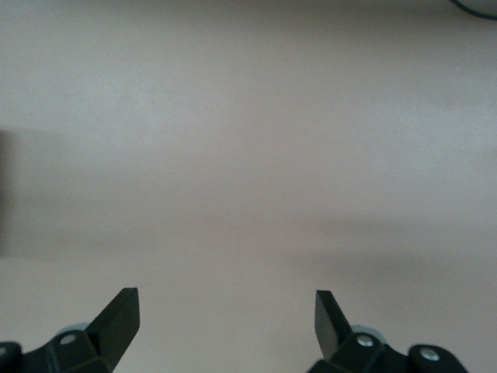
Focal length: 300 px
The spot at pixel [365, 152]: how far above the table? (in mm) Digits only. 0
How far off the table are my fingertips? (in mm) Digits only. 395
